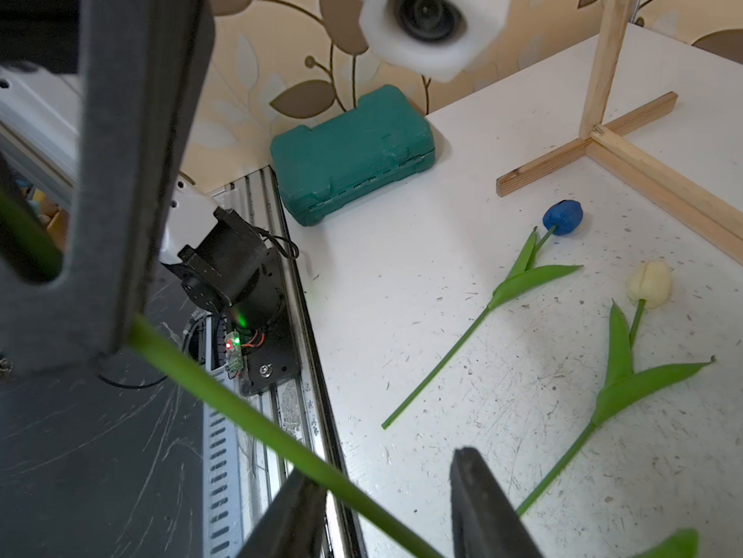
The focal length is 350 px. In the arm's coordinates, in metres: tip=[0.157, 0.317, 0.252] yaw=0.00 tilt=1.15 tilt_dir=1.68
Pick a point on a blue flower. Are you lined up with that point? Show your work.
Blue flower: pixel (564, 216)
Where the gripper would land if lowered straight down: (457, 544)
Error right in the picture ~ 0.156 m
Error up in the picture ~ 0.280 m
Picture right, in the arm's axes = (cos(yaw), sin(yaw)) = (cos(0.00), sin(0.00)) = (1.000, 0.000)
Picture up, in the arm's axes = (-sin(yaw), cos(yaw)) = (0.000, 1.000)
Move = error right * picture right + error up * picture up = 0.156 * (1.000, 0.000) + 0.280 * (0.000, 1.000) = (0.156, 0.280) m
New position = tip + move = (0.157, 0.317) + (0.156, 0.280) = (0.313, 0.597) m
Length of the move = sqrt(0.156**2 + 0.280**2) = 0.321 m
Lined up (within 0.02 m)? 0.321 >= 0.02, so no
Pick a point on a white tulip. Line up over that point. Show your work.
White tulip: pixel (648, 286)
Where the gripper would land if lowered straight down: (457, 544)
Error right in the picture ~ 0.208 m
Error up in the picture ~ 0.190 m
Picture right, in the arm's axes = (cos(yaw), sin(yaw)) = (cos(0.00), sin(0.00)) = (1.000, 0.000)
Picture up, in the arm's axes = (-sin(yaw), cos(yaw)) = (0.000, 1.000)
Move = error right * picture right + error up * picture up = 0.208 * (1.000, 0.000) + 0.190 * (0.000, 1.000) = (0.208, 0.190) m
New position = tip + move = (0.157, 0.317) + (0.208, 0.190) = (0.365, 0.507) m
Length of the move = sqrt(0.208**2 + 0.190**2) = 0.282 m
Lined up to begin with (within 0.02 m)? 0.282 >= 0.02, so no
